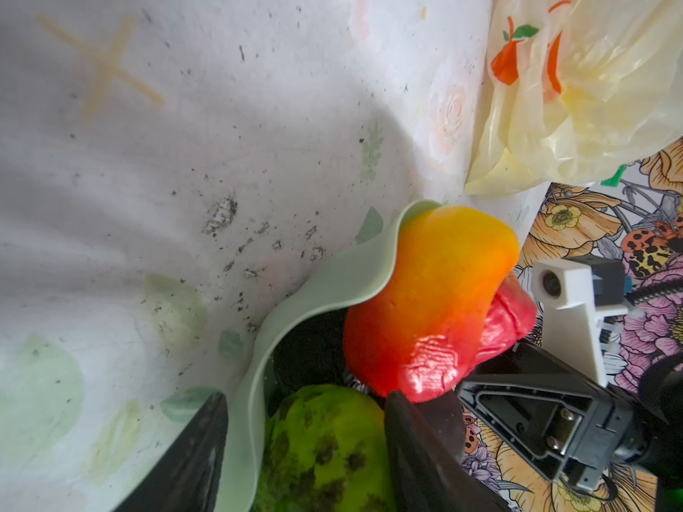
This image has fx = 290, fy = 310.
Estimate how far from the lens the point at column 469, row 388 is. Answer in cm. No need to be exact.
23

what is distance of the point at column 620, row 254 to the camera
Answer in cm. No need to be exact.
68

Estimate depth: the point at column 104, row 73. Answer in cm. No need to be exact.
8

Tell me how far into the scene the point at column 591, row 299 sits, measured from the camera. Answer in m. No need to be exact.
0.24

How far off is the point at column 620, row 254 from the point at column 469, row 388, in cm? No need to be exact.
67

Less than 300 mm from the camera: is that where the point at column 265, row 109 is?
Yes.

